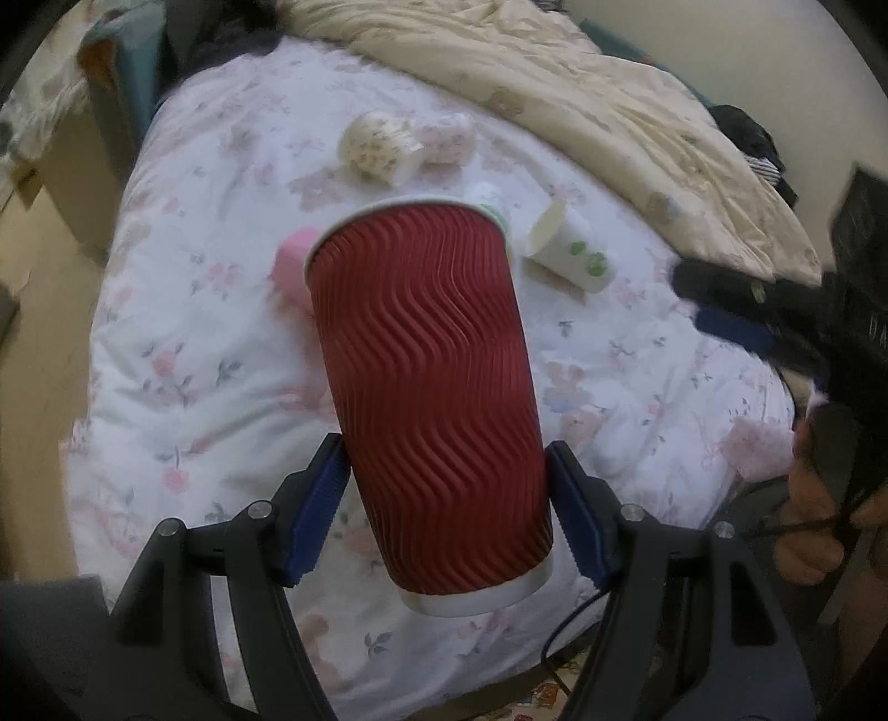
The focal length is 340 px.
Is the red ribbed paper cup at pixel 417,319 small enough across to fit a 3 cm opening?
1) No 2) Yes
1) No
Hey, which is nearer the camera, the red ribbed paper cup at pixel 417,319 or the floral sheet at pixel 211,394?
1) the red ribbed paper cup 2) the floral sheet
1) the red ribbed paper cup
